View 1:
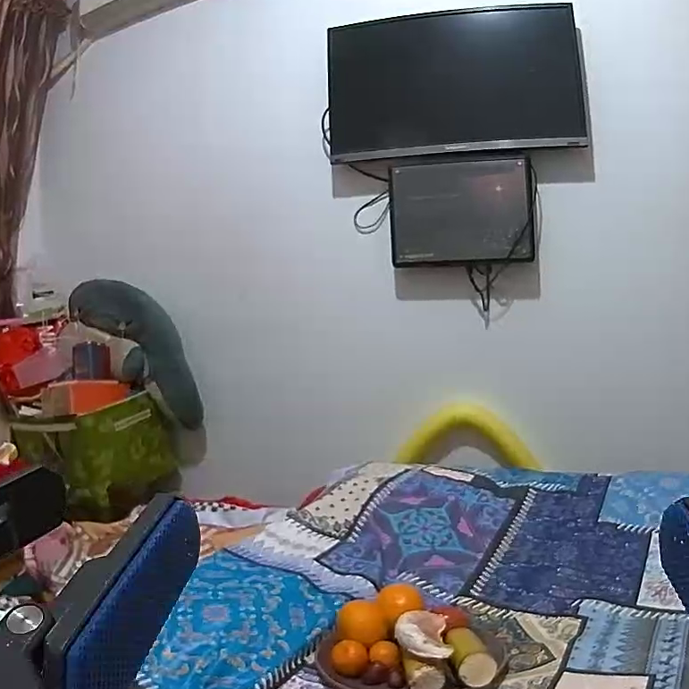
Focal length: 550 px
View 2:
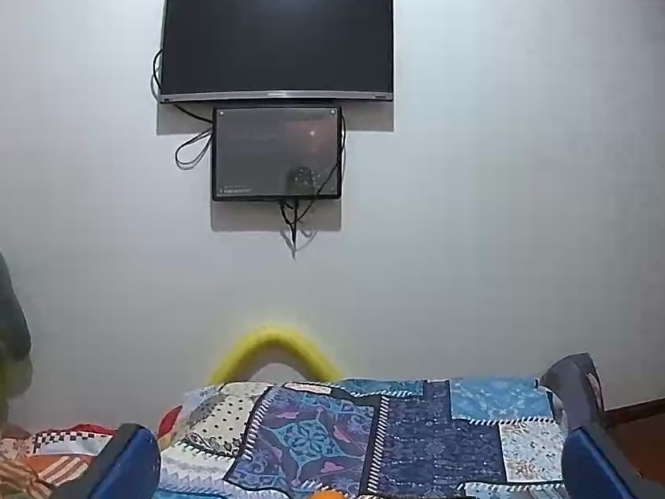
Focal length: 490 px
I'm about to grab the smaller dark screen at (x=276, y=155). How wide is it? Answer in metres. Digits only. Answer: 0.39
